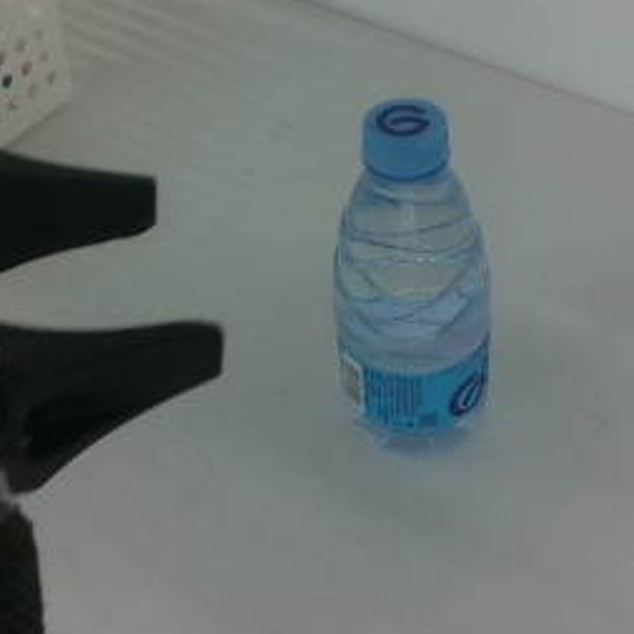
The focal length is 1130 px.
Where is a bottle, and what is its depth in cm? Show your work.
Pixel: (409, 249)
Edges: (334, 276), (487, 276)
Span in the image = 487 - 334 = 153 px
Actual span ≈ 6.0 cm
Distance = focal length × actual span / span in the image = 1130 × 6.0 / 153 = 44.3 cm
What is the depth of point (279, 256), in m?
0.603
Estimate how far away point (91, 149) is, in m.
0.682
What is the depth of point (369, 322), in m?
0.452
